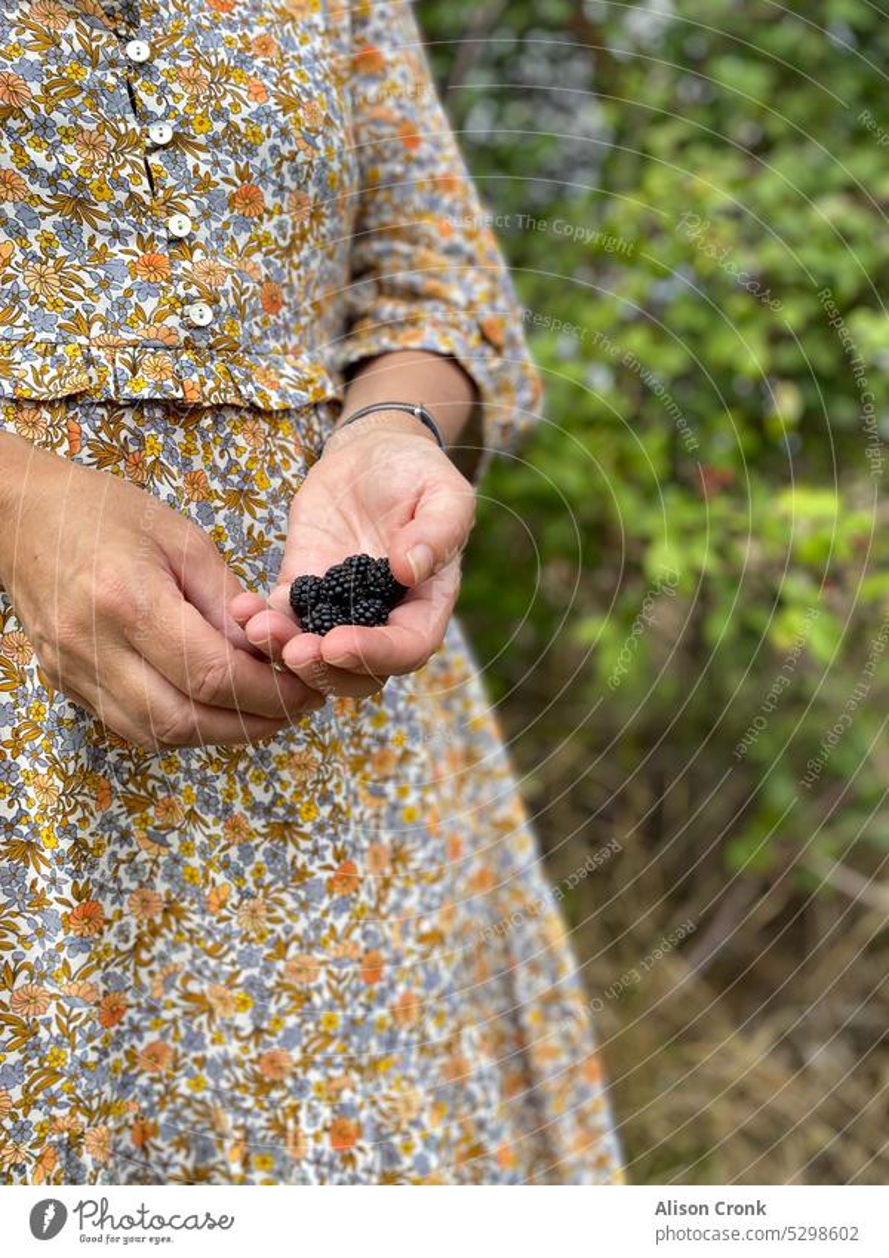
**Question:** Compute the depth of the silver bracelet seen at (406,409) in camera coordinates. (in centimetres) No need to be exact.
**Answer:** 108 cm

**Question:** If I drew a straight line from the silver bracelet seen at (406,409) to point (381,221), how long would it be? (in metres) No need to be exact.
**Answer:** 0.14 m

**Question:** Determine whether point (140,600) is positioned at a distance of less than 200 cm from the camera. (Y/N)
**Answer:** Y

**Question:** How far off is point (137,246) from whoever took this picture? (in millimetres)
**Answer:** 977 mm

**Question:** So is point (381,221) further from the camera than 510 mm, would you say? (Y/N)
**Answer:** Y

